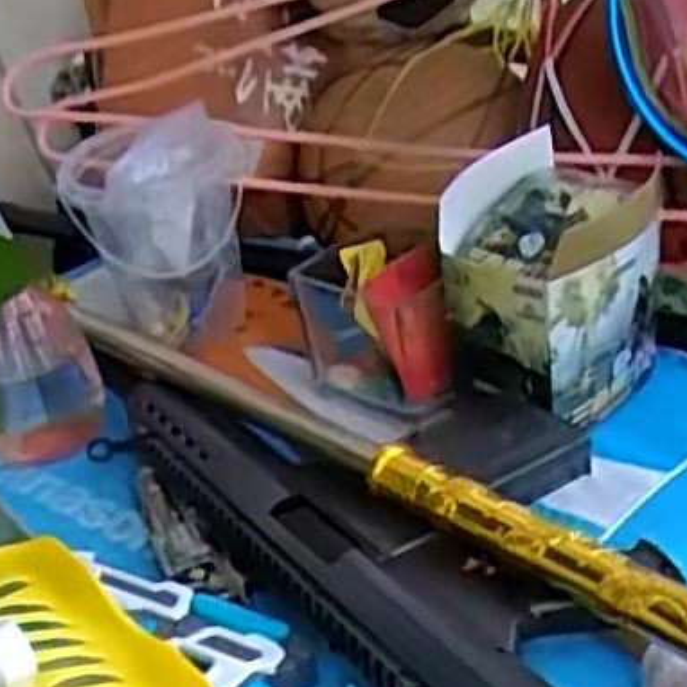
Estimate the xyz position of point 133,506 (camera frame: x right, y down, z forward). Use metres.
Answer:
(-0.130, 0.101, 0.713)

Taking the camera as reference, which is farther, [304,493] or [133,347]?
[133,347]

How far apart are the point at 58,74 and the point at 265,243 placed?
0.951 ft

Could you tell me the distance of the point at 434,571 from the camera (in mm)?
570

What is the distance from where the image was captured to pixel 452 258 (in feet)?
2.252

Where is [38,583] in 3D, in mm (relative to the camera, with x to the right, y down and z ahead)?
(-133, 105, 505)

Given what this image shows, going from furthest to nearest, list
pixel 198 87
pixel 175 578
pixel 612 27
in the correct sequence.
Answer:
pixel 198 87 > pixel 612 27 > pixel 175 578

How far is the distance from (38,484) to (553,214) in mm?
367

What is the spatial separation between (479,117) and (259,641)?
479mm

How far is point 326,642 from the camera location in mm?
565

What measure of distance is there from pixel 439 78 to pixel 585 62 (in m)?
0.226

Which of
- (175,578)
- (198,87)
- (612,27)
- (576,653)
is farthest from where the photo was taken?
(198,87)

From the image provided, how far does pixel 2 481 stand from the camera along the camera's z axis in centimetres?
75.4

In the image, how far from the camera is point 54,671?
43.4 cm

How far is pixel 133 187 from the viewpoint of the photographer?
768 millimetres

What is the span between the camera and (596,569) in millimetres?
494

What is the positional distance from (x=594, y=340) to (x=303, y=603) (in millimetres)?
233

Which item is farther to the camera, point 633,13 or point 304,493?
point 633,13

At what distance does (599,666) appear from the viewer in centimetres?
55.0

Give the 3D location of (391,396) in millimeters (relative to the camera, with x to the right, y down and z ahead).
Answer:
(32, 35, 762)

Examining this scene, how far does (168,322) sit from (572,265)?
32.7 centimetres

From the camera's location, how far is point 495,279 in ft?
2.177

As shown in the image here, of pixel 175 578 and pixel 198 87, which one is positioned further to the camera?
pixel 198 87
